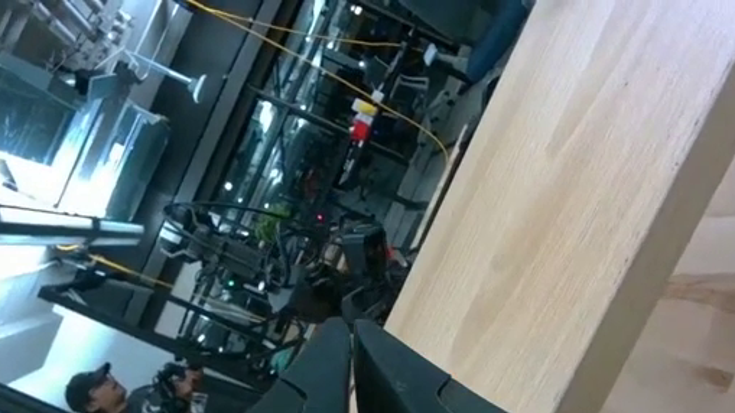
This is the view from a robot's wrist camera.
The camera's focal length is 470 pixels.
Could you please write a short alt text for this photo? A tilted view from a gripper shows a pale wooden board in front of a cluttered room full of equipment and cables.
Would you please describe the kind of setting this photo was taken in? It looks like an indoor workshop or robotics lab with large windows and a lot of equipment.
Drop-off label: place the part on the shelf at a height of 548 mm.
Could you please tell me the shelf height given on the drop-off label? The label gives a shelf height of 548 mm.
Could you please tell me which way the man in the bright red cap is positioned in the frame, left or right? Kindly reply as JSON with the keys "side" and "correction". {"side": "left", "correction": "The cap is dark, not bright red."}
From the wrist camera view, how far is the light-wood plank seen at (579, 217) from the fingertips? 9.3 centimeters
